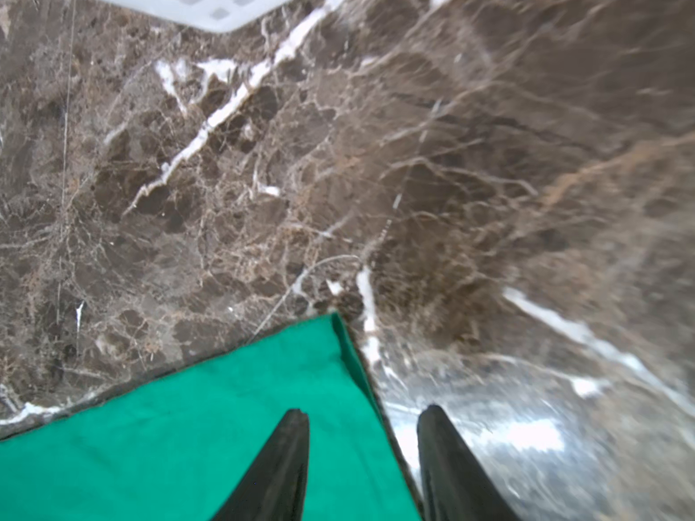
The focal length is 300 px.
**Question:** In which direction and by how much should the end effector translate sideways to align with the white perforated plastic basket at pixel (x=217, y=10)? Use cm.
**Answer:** 5.2 cm to the left

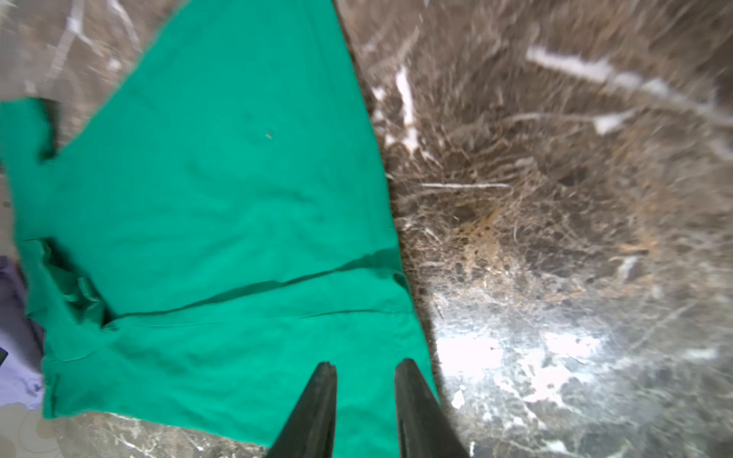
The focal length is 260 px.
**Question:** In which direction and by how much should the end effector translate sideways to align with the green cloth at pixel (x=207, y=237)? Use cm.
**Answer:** 13.1 cm to the left

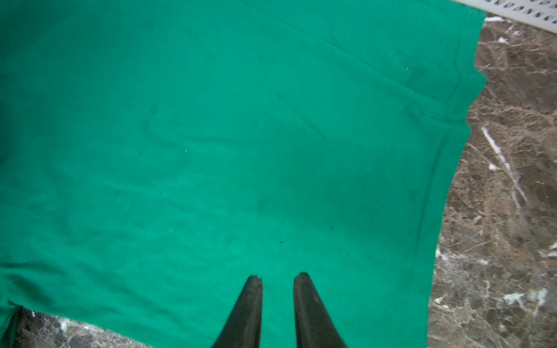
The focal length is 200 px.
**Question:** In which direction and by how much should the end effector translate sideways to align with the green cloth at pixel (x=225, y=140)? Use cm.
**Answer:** 5.7 cm to the left

